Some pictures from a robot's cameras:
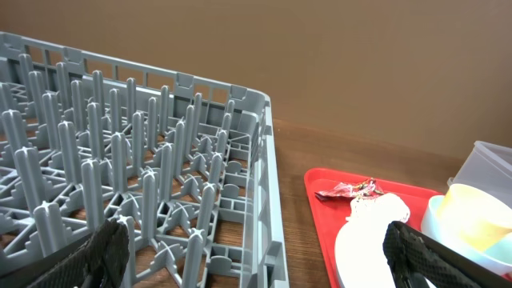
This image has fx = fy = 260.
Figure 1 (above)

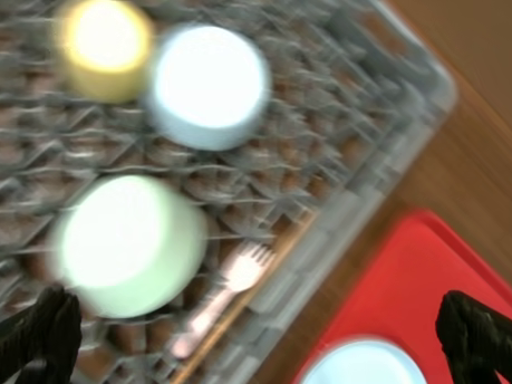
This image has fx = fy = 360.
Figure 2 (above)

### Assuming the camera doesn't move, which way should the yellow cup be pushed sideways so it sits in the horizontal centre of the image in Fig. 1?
left

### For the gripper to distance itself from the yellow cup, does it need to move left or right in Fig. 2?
right

